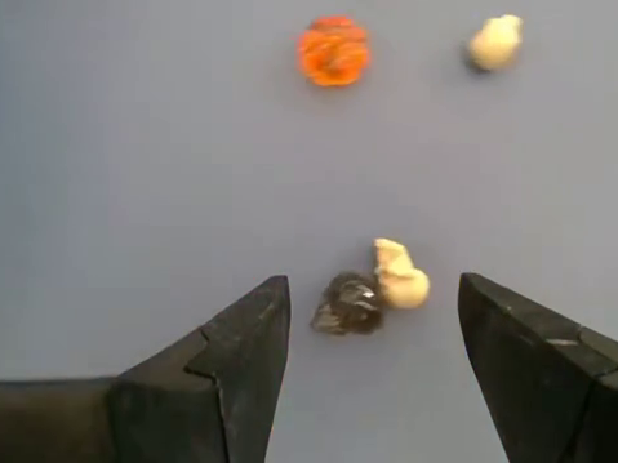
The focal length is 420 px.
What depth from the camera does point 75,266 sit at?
0.445 ft

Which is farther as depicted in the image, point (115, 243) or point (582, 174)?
point (582, 174)

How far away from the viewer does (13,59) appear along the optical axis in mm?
140

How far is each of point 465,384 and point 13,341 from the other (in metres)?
0.147

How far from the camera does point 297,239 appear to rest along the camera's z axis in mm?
144

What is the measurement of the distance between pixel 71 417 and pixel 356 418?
0.119m

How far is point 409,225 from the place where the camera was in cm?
14.9

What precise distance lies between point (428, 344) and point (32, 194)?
0.140 metres

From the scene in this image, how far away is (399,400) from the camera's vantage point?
14.2 cm

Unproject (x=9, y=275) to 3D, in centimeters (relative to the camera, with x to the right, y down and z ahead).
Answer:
(-9.2, 1.3, 13.3)

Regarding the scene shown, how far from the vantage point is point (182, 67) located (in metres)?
0.146

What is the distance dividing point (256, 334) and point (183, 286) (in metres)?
0.070

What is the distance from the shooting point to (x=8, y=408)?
37 mm

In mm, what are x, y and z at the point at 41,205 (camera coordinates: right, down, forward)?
(-84, -8, 136)

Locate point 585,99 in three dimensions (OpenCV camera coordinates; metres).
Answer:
(0.112, -0.053, 0.163)

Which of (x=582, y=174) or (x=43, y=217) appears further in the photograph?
(x=582, y=174)

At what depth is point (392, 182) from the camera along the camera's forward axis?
0.150 meters

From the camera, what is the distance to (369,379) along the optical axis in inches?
5.57

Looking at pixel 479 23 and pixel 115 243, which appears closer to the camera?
pixel 115 243

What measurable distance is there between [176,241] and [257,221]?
0.027 meters

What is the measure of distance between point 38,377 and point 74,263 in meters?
0.036
